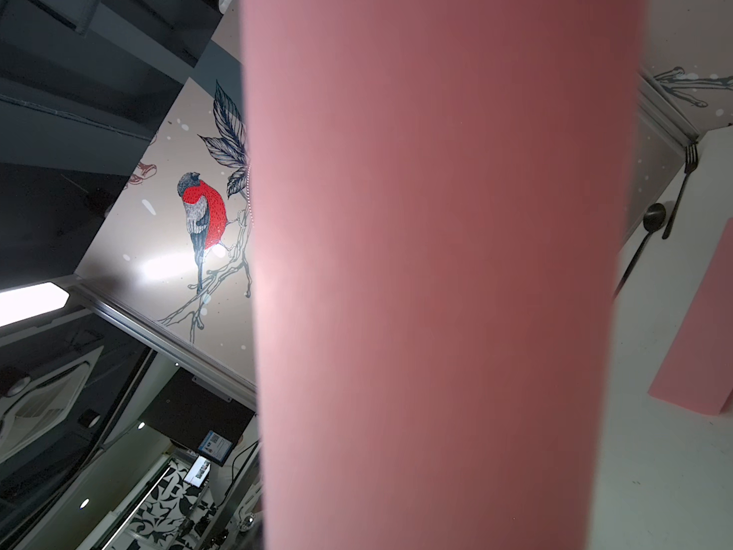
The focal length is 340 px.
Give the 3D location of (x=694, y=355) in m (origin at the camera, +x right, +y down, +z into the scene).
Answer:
(0.453, 0.105, 0.420)

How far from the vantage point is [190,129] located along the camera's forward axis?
0.743m

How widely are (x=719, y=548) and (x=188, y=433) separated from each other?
0.994 m

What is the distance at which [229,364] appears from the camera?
2.711ft

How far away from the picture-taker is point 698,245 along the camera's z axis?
19.76 inches

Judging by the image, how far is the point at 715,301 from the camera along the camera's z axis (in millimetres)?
431

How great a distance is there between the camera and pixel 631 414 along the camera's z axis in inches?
18.09

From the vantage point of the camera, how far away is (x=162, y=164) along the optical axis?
756 mm

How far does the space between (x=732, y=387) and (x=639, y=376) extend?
0.395ft

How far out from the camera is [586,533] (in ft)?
0.271

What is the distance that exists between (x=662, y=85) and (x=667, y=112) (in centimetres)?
5.8

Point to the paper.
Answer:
(436,283)

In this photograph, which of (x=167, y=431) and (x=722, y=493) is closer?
(x=722, y=493)

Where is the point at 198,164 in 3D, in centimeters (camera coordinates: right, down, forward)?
(-35.4, -22.2, 75.5)

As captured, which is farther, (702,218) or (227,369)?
(227,369)

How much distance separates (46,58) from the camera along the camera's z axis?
95.80 inches

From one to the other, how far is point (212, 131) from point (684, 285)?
919 millimetres

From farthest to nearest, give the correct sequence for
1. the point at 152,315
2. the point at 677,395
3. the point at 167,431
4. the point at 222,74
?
the point at 167,431, the point at 152,315, the point at 222,74, the point at 677,395
